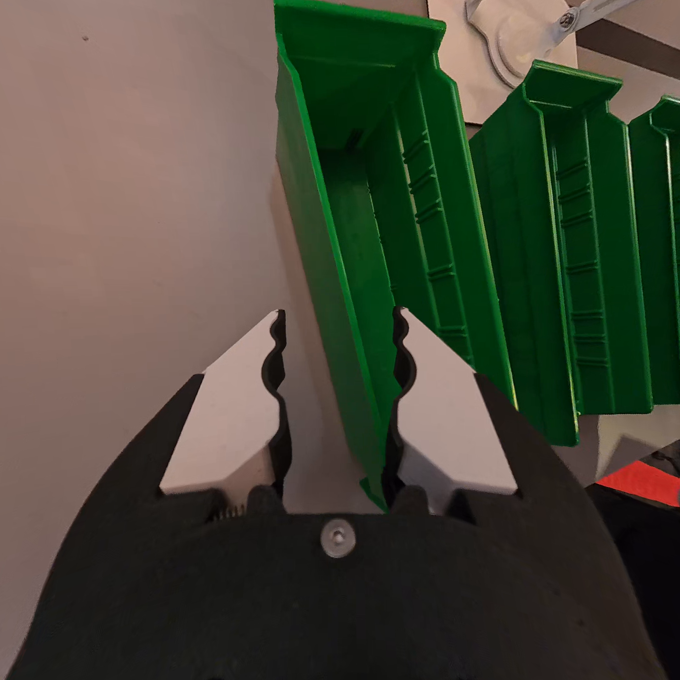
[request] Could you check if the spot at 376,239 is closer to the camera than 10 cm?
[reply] No
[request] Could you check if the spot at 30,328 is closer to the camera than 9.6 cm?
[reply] No
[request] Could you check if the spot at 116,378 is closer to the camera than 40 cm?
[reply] Yes
